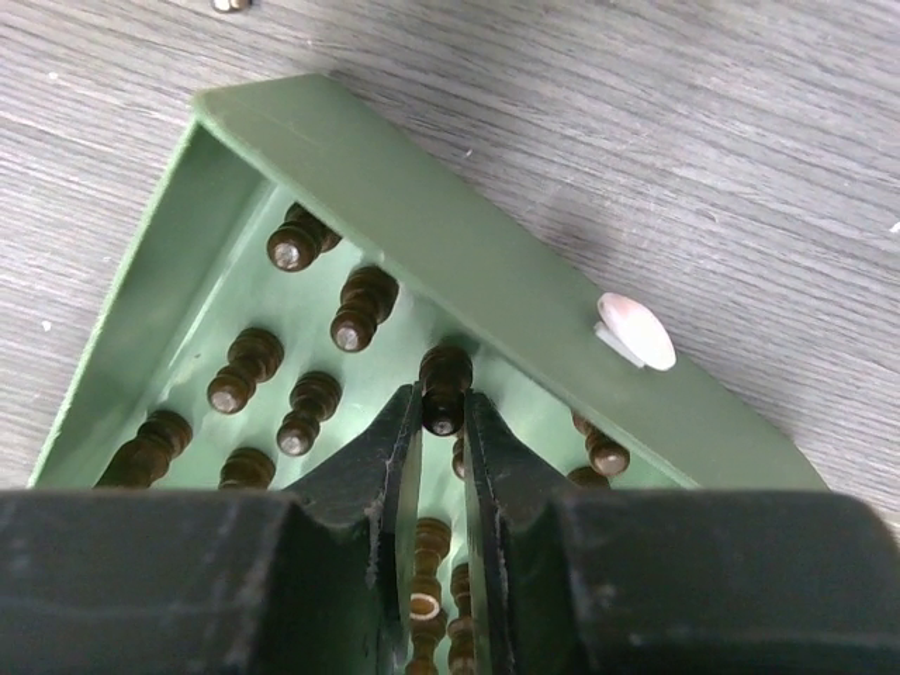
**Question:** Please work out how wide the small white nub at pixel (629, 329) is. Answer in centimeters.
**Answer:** 1.1 centimeters

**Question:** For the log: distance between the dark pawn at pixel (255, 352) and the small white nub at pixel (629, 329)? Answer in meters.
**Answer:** 0.105 meters

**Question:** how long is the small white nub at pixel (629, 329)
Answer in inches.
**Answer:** 0.8 inches

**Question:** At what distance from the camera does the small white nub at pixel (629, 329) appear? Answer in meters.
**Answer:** 0.116 meters

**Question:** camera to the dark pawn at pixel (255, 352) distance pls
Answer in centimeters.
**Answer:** 16.0 centimeters

